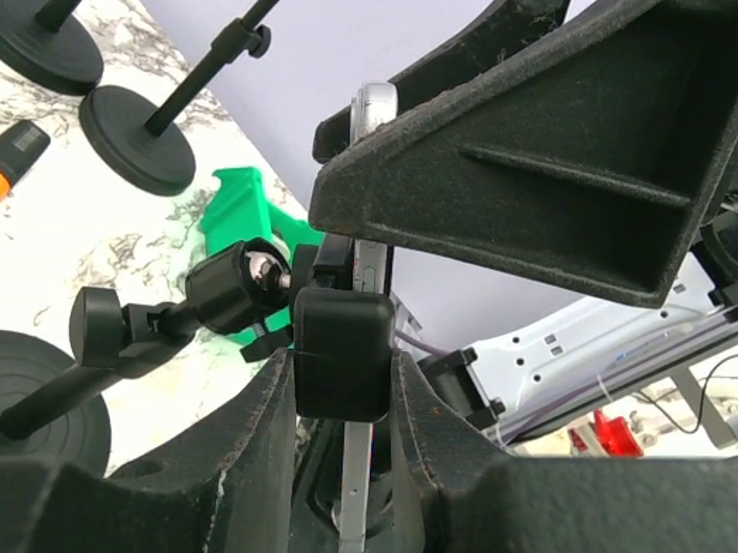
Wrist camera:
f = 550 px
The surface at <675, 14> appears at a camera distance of 10.7 cm.
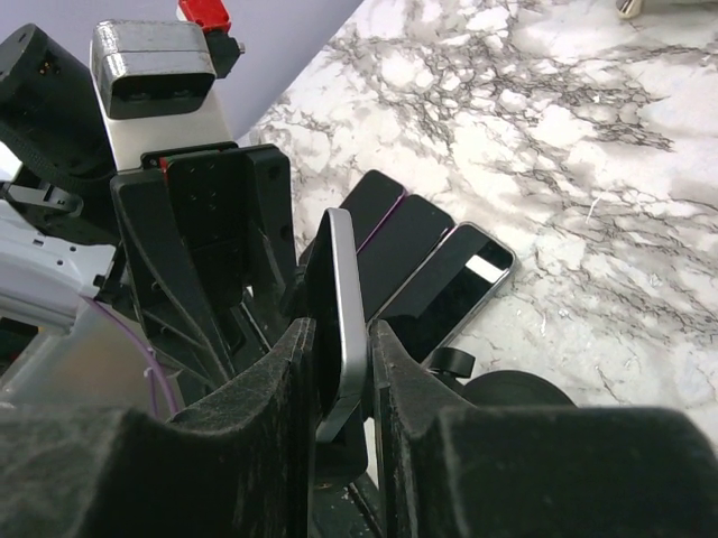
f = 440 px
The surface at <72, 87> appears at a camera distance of 22.9 cm.
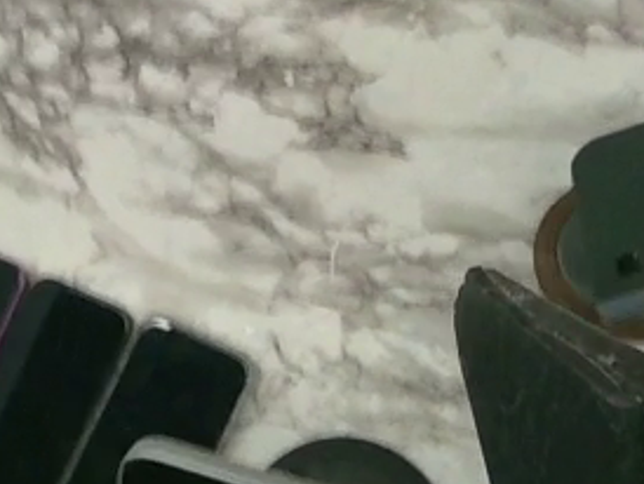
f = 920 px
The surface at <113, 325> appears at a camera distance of 53.2 cm.
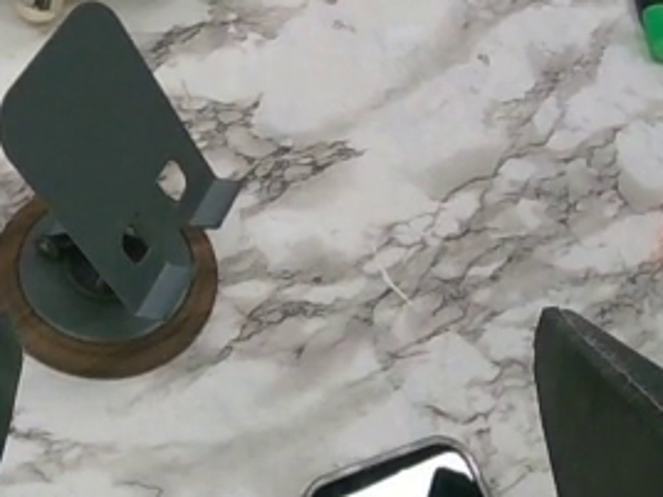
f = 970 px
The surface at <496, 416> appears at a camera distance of 42.1 cm.
